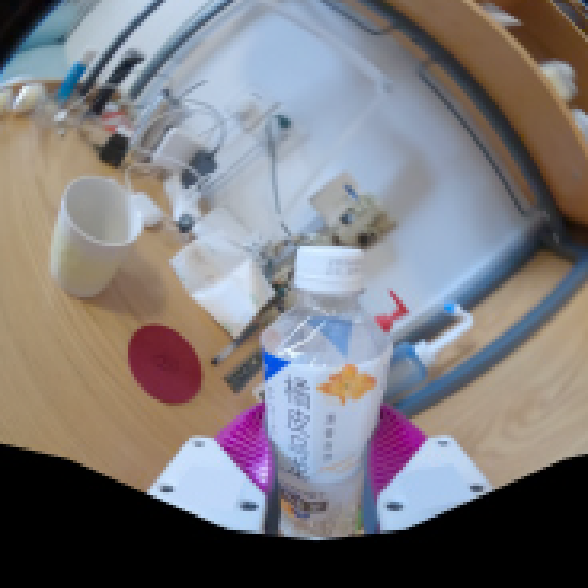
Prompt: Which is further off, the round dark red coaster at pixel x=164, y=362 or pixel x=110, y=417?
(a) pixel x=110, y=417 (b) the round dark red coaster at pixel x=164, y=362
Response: (b) the round dark red coaster at pixel x=164, y=362

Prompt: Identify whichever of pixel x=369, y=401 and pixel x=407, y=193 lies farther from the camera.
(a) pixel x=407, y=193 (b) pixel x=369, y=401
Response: (a) pixel x=407, y=193

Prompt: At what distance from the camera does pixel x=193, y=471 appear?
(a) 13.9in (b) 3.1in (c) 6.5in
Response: (b) 3.1in

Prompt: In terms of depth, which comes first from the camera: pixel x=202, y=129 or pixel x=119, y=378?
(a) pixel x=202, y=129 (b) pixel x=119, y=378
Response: (b) pixel x=119, y=378

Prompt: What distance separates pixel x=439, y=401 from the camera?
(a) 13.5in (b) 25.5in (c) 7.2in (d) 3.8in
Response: (a) 13.5in

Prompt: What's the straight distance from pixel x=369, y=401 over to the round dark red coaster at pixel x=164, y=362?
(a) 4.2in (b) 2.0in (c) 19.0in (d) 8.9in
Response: (d) 8.9in

